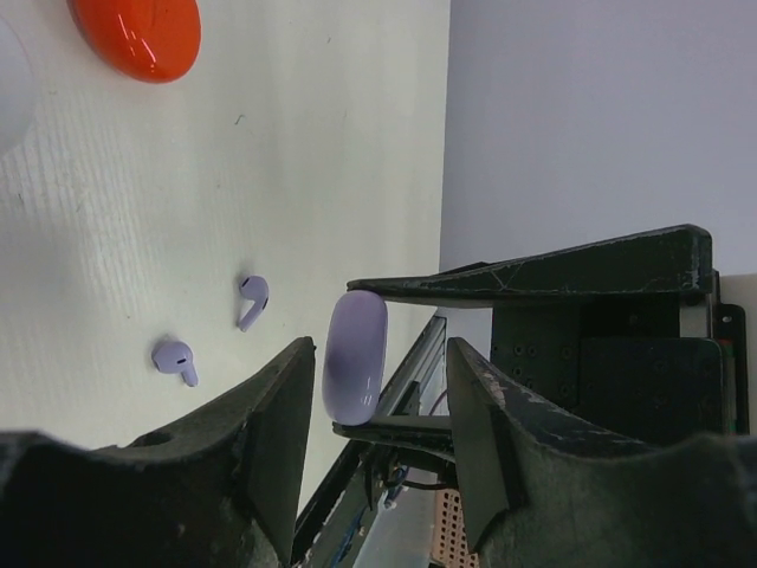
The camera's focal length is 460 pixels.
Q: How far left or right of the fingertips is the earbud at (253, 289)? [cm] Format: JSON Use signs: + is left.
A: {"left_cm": 7.3}
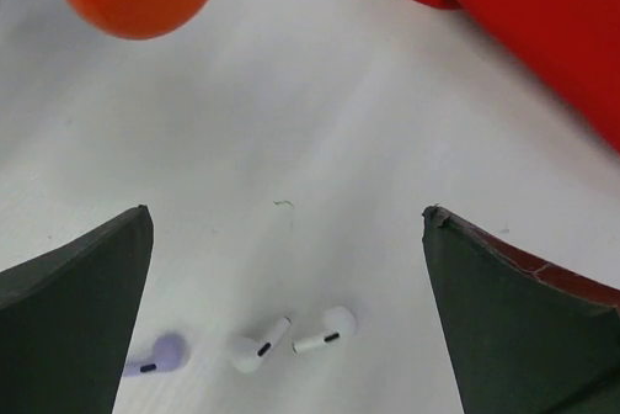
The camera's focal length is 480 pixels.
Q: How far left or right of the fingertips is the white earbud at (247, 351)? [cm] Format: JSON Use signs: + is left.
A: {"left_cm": 1.9}
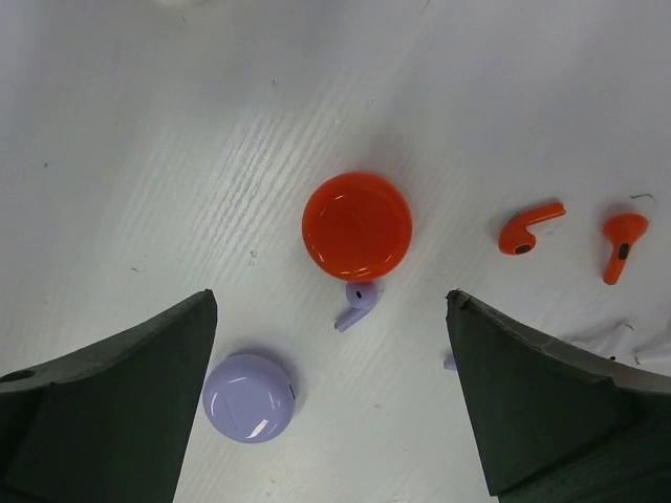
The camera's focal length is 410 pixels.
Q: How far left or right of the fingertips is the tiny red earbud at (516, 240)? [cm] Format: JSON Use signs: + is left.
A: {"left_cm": -7.9}
